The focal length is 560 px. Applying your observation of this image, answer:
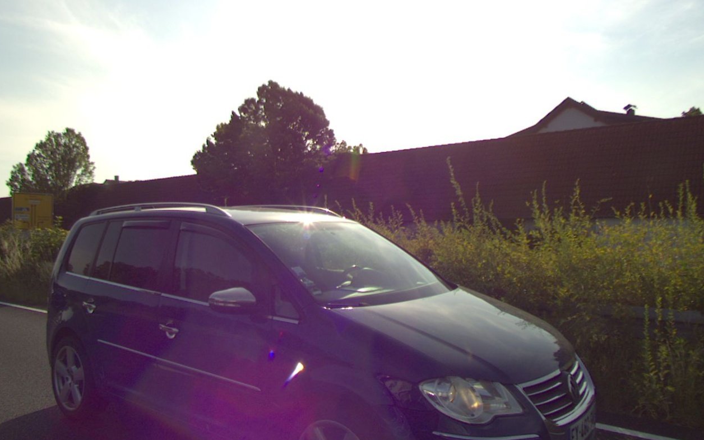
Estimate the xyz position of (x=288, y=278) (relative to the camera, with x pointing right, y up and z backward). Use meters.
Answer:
(-0.57, -0.50, -4.86)

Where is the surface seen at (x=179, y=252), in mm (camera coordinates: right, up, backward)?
(-1741, -317, -5470)

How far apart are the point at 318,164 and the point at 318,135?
261 centimetres

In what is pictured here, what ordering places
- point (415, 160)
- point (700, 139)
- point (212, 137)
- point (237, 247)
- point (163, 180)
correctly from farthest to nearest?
point (163, 180), point (212, 137), point (415, 160), point (700, 139), point (237, 247)

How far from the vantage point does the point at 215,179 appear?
31433 mm

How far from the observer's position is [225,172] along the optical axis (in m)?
31.2

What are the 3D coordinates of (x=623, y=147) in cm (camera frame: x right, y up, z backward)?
(1126, 297, -2458)

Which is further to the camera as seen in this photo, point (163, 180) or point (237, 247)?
point (163, 180)

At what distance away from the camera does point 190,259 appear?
5.50 m

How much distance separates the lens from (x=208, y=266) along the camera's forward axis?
5.45m

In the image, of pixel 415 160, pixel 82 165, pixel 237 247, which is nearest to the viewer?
pixel 237 247

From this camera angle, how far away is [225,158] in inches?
1276

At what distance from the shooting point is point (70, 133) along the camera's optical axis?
5229 cm

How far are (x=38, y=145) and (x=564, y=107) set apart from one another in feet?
149

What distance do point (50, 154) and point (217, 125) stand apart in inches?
982

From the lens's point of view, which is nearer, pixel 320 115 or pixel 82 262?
pixel 82 262

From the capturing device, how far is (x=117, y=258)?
13.1 ft

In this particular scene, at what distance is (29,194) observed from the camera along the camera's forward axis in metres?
47.6

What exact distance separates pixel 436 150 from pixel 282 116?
9.83 m

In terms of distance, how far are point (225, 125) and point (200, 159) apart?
3236mm

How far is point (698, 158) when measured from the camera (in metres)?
22.5

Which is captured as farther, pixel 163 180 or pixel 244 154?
pixel 163 180

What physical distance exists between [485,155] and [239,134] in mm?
13687
